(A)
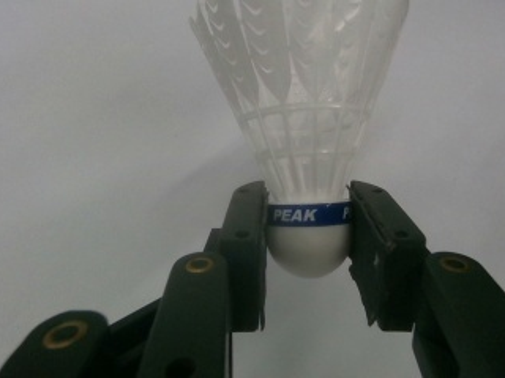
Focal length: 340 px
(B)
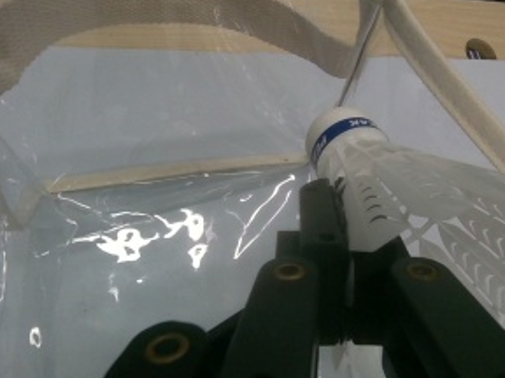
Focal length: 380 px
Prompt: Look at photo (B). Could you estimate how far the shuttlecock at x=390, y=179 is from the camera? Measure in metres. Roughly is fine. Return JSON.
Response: {"result_m": 0.10}

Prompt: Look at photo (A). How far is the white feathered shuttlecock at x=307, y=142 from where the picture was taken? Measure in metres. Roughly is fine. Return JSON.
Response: {"result_m": 0.08}

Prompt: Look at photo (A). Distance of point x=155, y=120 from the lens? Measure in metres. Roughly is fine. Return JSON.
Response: {"result_m": 0.17}

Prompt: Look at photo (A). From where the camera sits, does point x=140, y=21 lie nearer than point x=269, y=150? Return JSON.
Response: {"result": false}

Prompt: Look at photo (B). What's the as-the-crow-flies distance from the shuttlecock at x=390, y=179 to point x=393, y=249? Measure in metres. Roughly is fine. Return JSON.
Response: {"result_m": 0.03}

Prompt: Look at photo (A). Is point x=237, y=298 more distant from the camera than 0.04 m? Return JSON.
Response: {"result": true}

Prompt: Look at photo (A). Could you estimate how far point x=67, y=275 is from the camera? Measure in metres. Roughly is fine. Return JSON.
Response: {"result_m": 0.14}

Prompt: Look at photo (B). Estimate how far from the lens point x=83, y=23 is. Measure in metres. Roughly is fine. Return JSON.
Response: {"result_m": 0.16}

